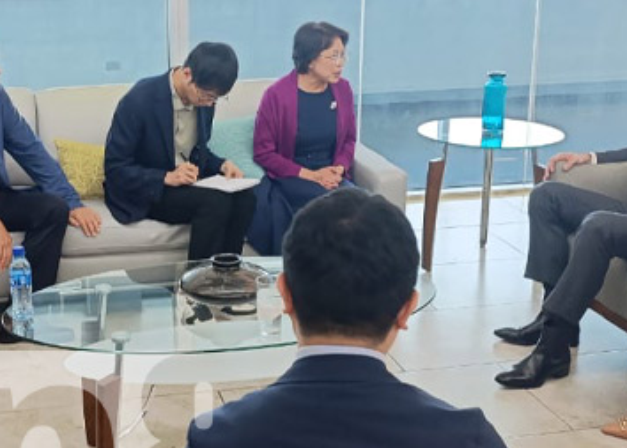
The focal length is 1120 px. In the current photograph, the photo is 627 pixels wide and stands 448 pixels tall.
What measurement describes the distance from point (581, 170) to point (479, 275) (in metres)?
0.72

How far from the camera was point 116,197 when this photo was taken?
14.7ft

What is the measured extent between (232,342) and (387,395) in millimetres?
1744

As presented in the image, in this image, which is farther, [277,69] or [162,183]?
[277,69]

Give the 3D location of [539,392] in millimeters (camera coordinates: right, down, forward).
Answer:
(779, 586, 3984)

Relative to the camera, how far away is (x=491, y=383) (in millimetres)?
4021

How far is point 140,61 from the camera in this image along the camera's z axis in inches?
250

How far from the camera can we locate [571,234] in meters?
4.41

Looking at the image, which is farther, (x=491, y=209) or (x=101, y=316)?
(x=491, y=209)

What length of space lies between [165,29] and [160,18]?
14 cm

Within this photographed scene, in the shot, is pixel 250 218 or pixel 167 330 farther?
pixel 250 218

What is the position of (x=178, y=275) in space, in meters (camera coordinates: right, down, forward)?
(-0.47, 0.18, 3.89)

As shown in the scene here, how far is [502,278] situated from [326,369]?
138 inches

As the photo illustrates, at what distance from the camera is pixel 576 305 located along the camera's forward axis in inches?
158

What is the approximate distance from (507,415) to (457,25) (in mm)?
5670

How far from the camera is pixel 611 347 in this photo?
4.38 m

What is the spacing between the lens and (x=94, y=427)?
3.38 meters

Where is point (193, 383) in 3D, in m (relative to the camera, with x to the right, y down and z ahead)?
(-0.42, 0.56, 3.93)

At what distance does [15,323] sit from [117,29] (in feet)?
11.1

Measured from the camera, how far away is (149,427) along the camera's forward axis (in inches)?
142

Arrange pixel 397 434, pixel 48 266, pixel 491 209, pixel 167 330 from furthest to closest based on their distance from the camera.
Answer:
1. pixel 491 209
2. pixel 48 266
3. pixel 167 330
4. pixel 397 434

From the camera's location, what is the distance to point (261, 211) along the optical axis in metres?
4.67

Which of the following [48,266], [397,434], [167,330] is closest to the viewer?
[397,434]
